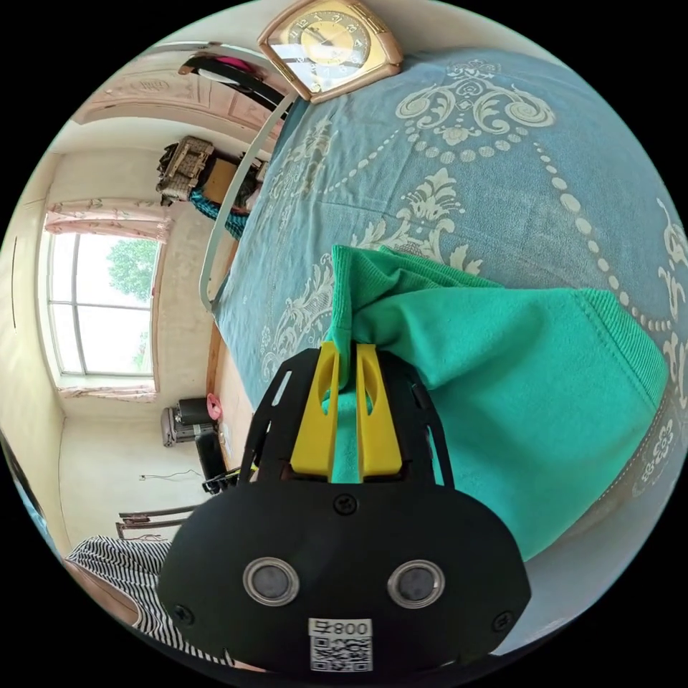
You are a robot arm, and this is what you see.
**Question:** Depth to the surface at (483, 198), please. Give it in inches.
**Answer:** 7 inches.

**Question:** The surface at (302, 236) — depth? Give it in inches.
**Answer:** 17 inches.

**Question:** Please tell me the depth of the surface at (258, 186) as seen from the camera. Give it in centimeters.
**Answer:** 183 centimeters.

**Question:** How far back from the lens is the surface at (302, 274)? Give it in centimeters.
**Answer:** 42 centimeters.

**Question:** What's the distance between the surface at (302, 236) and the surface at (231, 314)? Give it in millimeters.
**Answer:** 518 millimeters.

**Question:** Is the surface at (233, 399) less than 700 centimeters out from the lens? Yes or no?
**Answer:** Yes.

